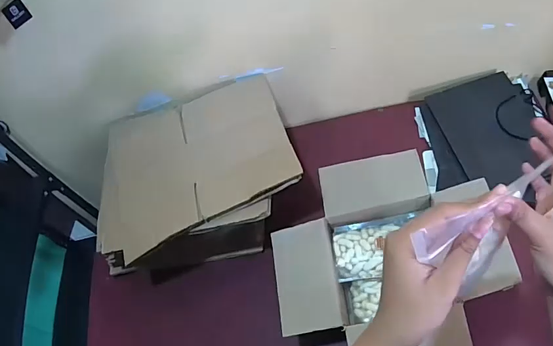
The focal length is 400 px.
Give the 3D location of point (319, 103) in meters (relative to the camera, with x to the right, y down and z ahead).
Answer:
(0.097, -0.164, 0.935)

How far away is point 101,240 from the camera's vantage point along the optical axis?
819 mm

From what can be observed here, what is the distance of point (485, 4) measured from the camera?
71.4cm

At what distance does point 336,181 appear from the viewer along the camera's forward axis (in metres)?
0.731

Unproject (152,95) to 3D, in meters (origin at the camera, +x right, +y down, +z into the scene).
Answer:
(-0.309, -0.191, 0.948)

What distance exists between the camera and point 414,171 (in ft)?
2.315

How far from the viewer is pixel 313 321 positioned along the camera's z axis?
624mm

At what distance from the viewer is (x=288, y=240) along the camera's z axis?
712mm

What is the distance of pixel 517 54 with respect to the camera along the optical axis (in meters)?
0.800

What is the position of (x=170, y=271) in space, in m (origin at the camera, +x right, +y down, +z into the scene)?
(-0.254, 0.217, 0.894)

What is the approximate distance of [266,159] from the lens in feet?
2.499

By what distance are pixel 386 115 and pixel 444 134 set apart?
0.171 meters

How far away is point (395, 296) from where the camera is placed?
0.279m
